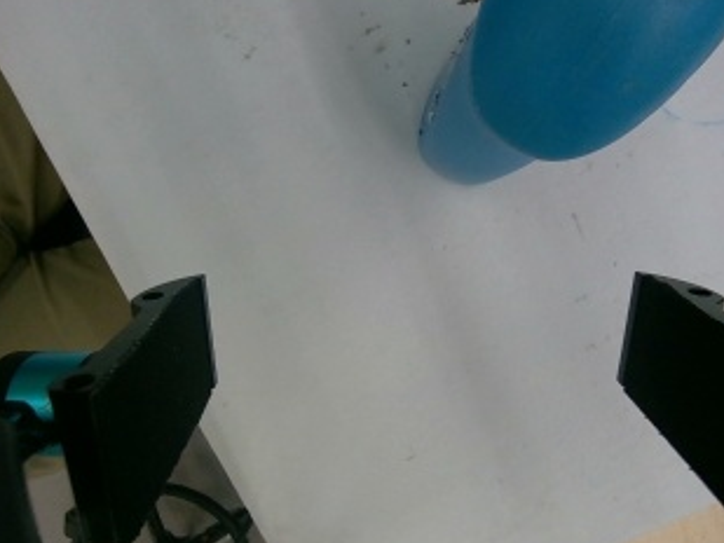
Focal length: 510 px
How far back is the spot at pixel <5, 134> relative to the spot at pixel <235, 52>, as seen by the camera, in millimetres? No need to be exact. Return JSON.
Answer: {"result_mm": 140}
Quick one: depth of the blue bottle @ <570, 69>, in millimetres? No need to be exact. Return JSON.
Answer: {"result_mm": 103}
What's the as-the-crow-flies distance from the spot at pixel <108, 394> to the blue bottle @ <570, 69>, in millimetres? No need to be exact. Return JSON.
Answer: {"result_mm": 102}
